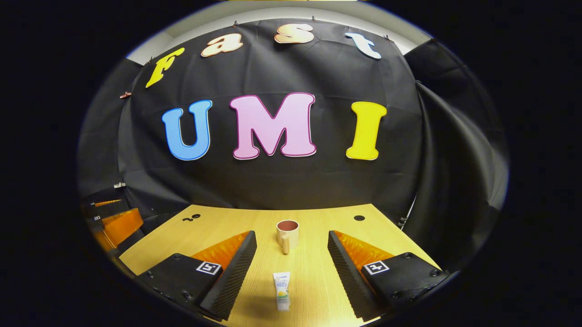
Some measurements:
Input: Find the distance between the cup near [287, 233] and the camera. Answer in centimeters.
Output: 42.7
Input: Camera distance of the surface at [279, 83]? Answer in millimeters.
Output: 524
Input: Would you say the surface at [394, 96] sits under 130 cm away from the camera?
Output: Yes
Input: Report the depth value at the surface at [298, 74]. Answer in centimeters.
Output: 51.5
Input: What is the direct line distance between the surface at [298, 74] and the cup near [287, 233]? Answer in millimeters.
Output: 702
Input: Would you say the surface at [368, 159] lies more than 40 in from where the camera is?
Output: No
